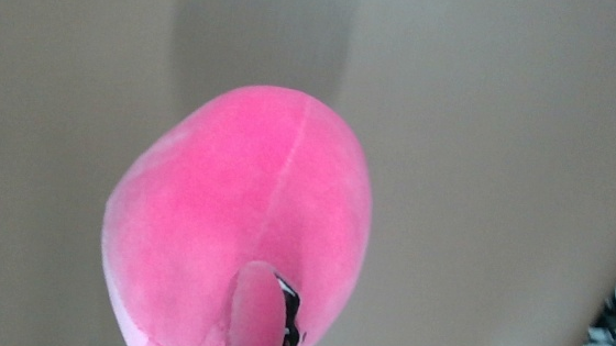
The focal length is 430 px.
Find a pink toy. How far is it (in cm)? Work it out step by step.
Location: (252, 194)
Edge pixels: (113, 193), (336, 314)
Span in the image = √((336 - 113)² + (314 - 193)²) = 254 px
Actual span ≈ 12.1 cm
Depth = focal length · actual span / span in the image = 430 · 12.1 / 254 = 20.5 cm
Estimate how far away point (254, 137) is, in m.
0.208
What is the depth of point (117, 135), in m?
0.440
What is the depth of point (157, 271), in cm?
17.8
